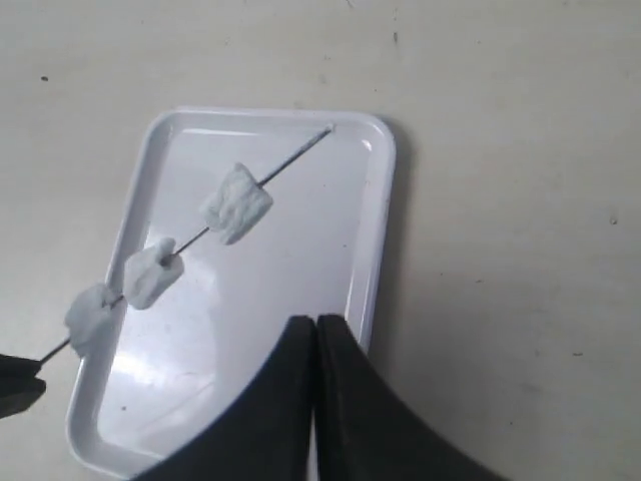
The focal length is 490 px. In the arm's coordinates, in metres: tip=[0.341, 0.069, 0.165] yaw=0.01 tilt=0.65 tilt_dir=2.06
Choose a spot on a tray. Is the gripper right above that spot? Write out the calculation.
Tray: at (172, 363)
Where the gripper would land: (416, 337)
Error right in the image ≈ -0.161 m
Error up in the image ≈ -0.019 m
Image right, in the arm's axes = (cos(yaw), sin(yaw)) = (cos(0.01), sin(0.01)) = (1.000, 0.010)
Image up, in the arm's axes = (-sin(yaw), cos(yaw)) = (-0.010, 1.000)
Move = error right × image right + error up × image up = -0.161 × (1.000, 0.010) + (-0.019) × (-0.010, 1.000) = (-0.161, -0.021) m
New position = tip + move = (0.341, 0.069) + (-0.161, -0.021) = (0.180, 0.048) m
Distance to move = √((-0.161)² + (-0.021)²) = 0.162 m
Lined up (within 0.02 m)? 0.162 ≥ 0.02, so no
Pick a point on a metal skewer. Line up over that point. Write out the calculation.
Metal skewer: at (328, 129)
Where the gripper would land: (416, 337)
Error right in the image ≈ -0.057 m
Error up in the image ≈ 0.139 m
Image right, in the arm's axes = (cos(yaw), sin(yaw)) = (cos(0.01), sin(0.01)) = (1.000, 0.010)
Image up, in the arm's axes = (-sin(yaw), cos(yaw)) = (-0.010, 1.000)
Move = error right × image right + error up × image up = -0.057 × (1.000, 0.010) + 0.139 × (-0.010, 1.000) = (-0.058, 0.138) m
New position = tip + move = (0.341, 0.069) + (-0.058, 0.138) = (0.283, 0.207) m
Distance to move = √((-0.058)² + 0.138²) = 0.150 m
Already lined up (within 0.02 m)? 0.150 ≥ 0.02, so no
